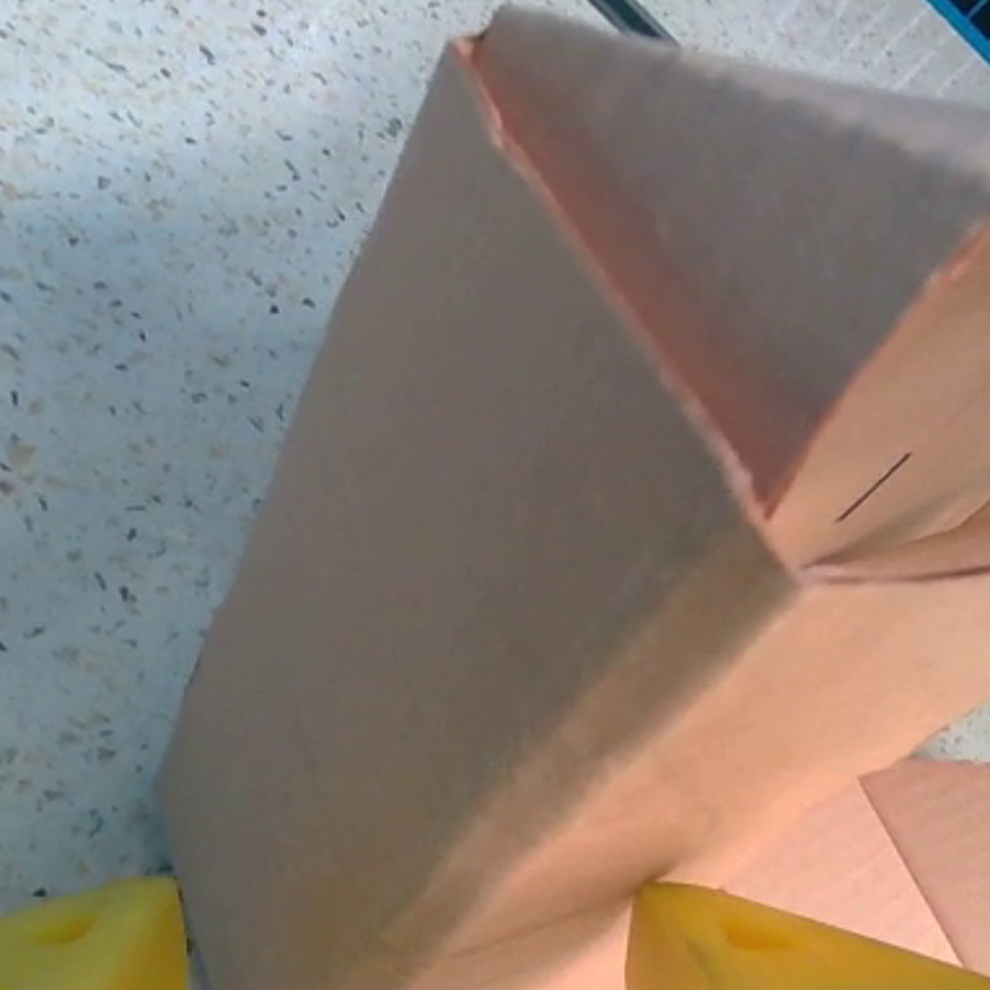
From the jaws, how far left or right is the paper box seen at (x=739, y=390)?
Around 0.017 metres right.

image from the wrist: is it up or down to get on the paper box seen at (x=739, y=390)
I'd say up.

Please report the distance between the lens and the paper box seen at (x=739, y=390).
Approximately 0.053 metres.

